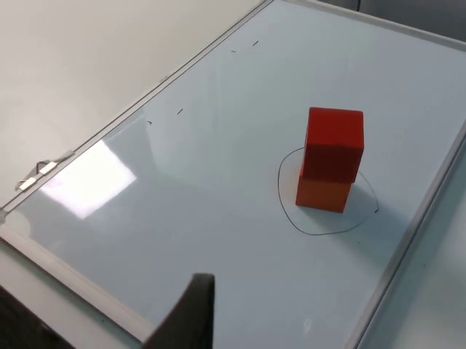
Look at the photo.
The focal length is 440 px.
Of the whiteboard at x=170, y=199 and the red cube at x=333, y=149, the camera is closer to the red cube.
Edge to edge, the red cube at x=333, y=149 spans 2.0 inches.
